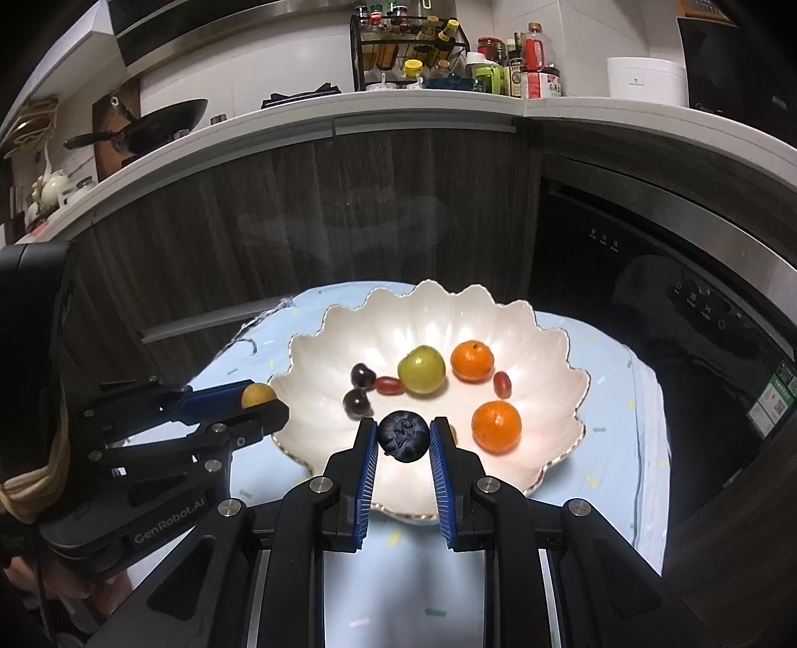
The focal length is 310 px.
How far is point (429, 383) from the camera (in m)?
0.294
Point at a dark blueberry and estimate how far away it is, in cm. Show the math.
Location: (402, 432)
Endpoints: (403, 410), (403, 462)
Size in the image = 462 - 410 = 52 px
Actual size ≈ 2.1 cm
Distance from the camera = focal length · actual size / size in the image = 310 · 2.1 / 52 = 12.5 cm
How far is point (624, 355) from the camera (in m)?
0.315
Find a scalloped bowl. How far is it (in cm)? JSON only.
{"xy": [374, 334], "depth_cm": 36.7}
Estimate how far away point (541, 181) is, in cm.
51.6
